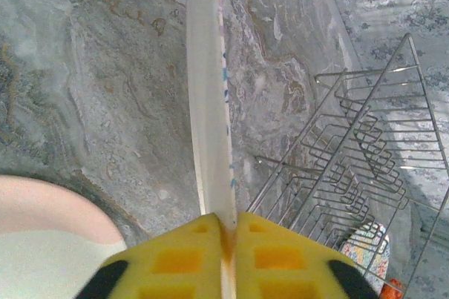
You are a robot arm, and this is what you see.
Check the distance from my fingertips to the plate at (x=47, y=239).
21.9 centimeters
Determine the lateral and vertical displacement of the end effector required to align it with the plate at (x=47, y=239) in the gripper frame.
left by 15.0 centimeters, down by 12.1 centimeters
